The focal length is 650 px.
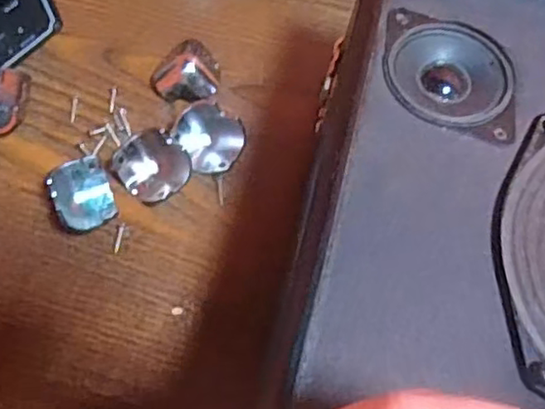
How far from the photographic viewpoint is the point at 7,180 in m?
0.314

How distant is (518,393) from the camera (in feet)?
0.694

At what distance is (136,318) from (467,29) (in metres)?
0.190

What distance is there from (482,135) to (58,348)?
19.8cm

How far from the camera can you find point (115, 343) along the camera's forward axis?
28.7 centimetres

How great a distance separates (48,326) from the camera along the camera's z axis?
0.285 m

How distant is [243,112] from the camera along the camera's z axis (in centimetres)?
35.1

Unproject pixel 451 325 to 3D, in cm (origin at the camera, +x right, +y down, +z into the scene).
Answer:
(5.8, 3.9, 22.1)

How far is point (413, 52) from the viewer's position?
0.271 metres

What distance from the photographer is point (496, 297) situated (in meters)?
0.225

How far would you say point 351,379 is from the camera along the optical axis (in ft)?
0.673

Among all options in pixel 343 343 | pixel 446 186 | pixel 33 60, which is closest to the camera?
pixel 343 343

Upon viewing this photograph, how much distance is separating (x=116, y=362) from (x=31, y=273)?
0.194ft

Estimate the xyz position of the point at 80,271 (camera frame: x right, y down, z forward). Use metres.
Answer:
(-0.091, 0.032, 0.300)

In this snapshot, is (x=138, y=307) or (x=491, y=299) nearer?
(x=491, y=299)

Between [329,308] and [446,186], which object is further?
[446,186]

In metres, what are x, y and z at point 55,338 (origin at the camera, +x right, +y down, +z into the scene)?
(-0.097, 0.060, 0.283)

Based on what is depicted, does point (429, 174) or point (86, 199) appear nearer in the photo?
point (429, 174)

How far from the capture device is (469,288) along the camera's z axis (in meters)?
0.227

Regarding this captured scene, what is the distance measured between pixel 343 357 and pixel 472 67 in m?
0.134

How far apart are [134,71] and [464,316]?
0.726 ft

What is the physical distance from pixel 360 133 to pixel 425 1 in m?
0.075

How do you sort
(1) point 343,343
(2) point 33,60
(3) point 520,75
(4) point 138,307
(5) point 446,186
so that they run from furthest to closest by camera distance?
(2) point 33,60
(4) point 138,307
(3) point 520,75
(5) point 446,186
(1) point 343,343
